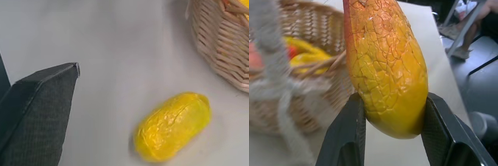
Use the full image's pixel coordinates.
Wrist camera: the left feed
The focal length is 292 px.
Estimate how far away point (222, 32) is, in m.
0.258
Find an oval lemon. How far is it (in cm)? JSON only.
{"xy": [172, 124], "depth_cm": 24.0}
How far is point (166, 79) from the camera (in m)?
0.308
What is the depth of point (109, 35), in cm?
35.1
